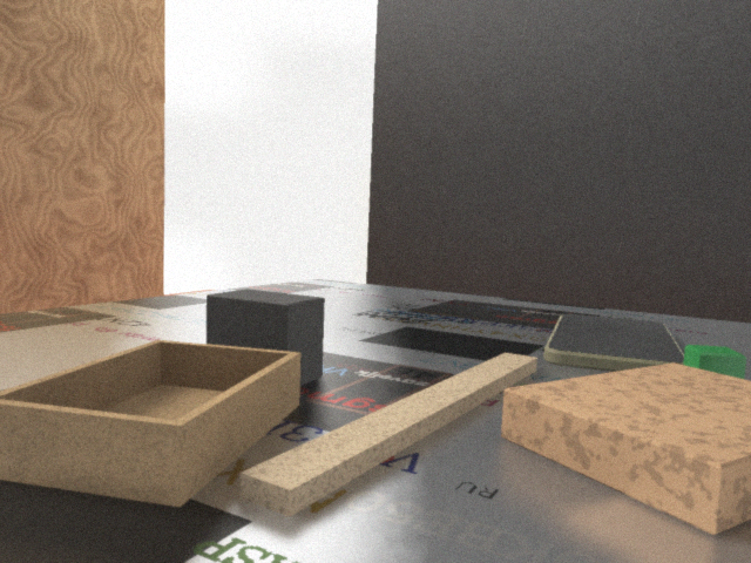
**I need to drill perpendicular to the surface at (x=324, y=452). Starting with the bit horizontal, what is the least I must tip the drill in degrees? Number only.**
90

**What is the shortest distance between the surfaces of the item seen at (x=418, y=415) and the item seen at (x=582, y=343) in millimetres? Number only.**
19

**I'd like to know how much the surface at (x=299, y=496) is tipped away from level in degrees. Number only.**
90

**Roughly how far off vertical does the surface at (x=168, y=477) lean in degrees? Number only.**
0

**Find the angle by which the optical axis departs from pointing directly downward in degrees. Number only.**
84

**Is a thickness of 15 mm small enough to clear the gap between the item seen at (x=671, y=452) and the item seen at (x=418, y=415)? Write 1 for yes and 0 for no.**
1

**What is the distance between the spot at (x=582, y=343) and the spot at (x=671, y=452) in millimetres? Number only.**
194

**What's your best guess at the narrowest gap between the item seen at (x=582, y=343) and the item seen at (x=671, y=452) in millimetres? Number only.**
48

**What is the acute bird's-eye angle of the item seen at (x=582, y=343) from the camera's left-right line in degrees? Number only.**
70

